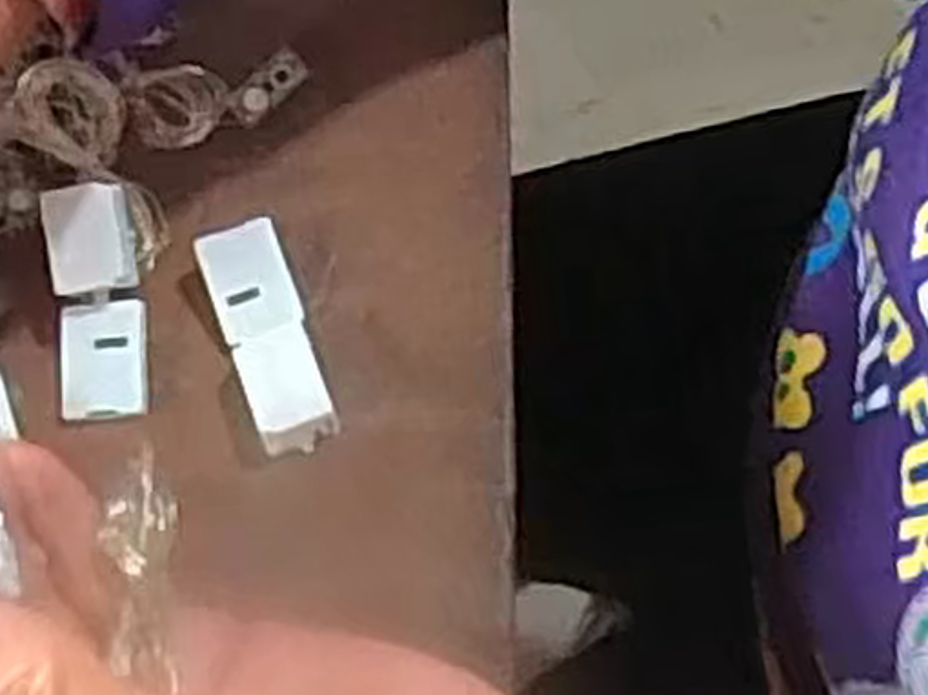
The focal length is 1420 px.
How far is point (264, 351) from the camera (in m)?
0.32
